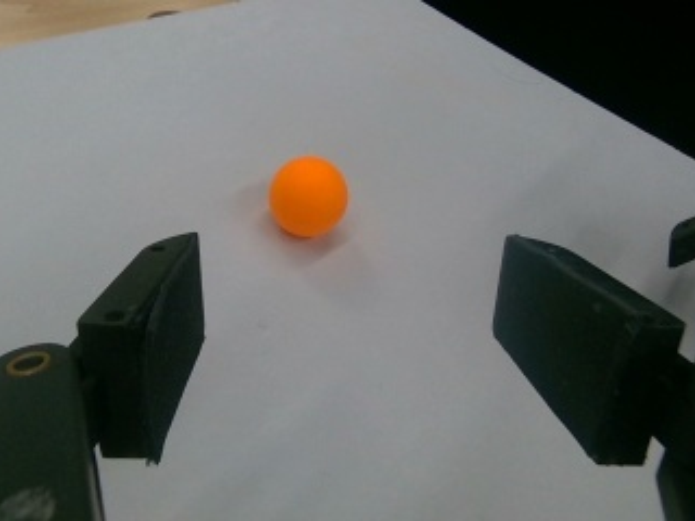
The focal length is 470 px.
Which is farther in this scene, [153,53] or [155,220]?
[153,53]

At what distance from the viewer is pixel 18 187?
0.22m

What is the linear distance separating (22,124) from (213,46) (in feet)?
0.50

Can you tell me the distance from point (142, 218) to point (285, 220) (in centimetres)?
7.1

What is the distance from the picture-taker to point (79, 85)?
0.897ft

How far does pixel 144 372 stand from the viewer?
68 millimetres

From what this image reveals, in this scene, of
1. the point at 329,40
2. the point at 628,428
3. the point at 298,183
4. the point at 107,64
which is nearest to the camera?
the point at 628,428

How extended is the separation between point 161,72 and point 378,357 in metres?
0.24

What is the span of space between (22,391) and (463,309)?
21.7 cm

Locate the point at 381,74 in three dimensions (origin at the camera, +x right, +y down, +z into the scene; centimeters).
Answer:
(2.6, -14.8, 38.0)

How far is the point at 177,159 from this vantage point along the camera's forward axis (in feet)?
0.85

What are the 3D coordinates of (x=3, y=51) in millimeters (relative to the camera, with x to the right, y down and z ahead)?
(-216, -132, 275)

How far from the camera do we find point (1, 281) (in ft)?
0.60

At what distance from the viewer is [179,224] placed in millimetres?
230

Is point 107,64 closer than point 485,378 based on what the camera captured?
No

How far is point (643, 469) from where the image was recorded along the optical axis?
0.22 m

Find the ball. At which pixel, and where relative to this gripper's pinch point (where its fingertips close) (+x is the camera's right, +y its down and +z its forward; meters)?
(309, 196), offset (-0.018, -0.033, 0.113)

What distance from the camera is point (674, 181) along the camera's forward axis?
15.62 inches
